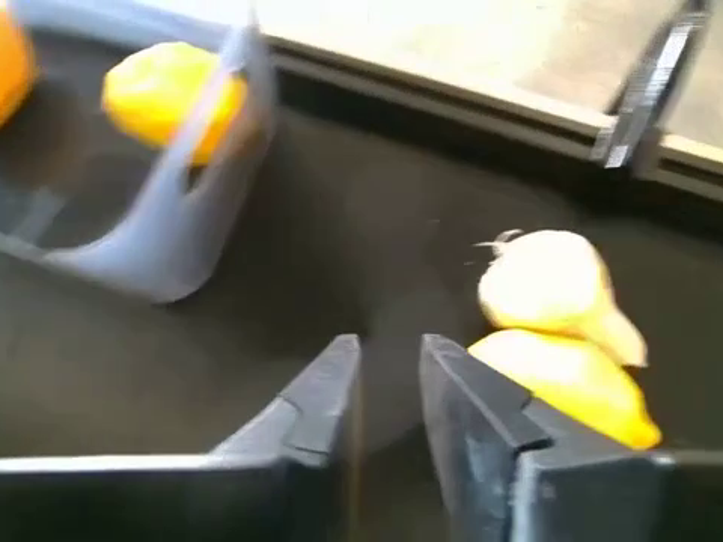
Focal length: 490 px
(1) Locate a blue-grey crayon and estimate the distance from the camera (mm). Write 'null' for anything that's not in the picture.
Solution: null
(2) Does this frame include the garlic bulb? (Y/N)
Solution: Y
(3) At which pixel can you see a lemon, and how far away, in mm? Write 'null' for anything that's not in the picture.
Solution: column 571, row 383, 176 mm
